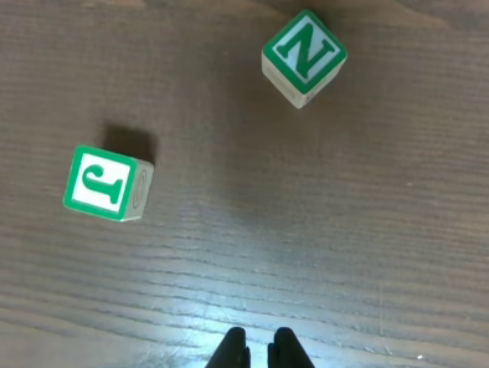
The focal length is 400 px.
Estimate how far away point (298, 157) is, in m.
0.215
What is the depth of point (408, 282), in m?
0.216
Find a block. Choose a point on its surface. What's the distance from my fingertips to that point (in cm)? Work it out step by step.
Where the fingertips would meet: at (252, 351), depth: about 9.5 cm
Block: at (304, 54), depth: about 18.3 cm
Ahead = object depth - fingertip depth = 18.3 - 9.5 = 8.8 cm
Right of the fingertips: about 2.3 cm
Down from the fingertips: about -10.3 cm
Distance = sqrt(ahead^2 + right^2 + down^2) = sqrt(8.8^2 + 2.3^2 + (-10.3)^2) = 13.7 cm
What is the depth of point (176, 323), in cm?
22.0
